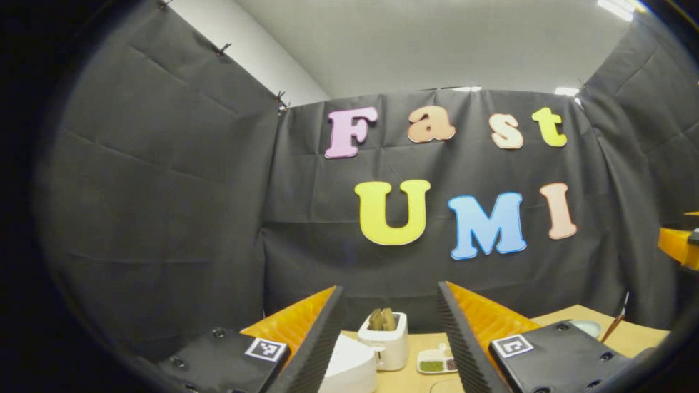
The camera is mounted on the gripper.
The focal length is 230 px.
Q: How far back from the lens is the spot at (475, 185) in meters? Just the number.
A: 0.93
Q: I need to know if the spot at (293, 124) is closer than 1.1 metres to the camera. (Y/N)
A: N.
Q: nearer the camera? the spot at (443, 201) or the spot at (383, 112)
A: spot at (443, 201)
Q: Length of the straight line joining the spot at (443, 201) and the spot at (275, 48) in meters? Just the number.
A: 2.79
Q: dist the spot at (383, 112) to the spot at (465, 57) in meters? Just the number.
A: 1.95
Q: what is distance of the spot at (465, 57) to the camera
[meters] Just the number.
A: 2.01
